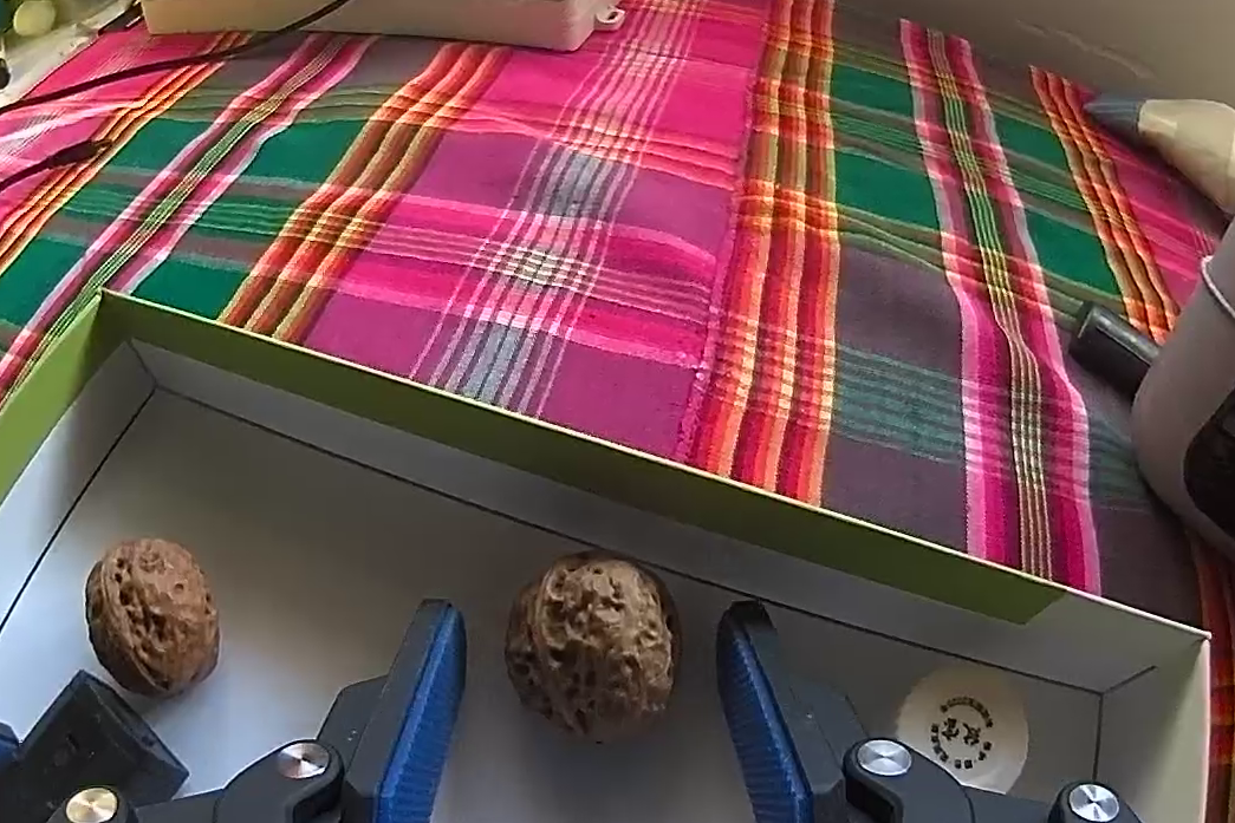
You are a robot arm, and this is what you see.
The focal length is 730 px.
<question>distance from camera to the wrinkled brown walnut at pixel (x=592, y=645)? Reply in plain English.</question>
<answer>It's about 10.5 cm away.</answer>
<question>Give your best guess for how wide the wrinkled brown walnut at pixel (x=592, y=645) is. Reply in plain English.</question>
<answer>Best guess: 2.8 cm.</answer>
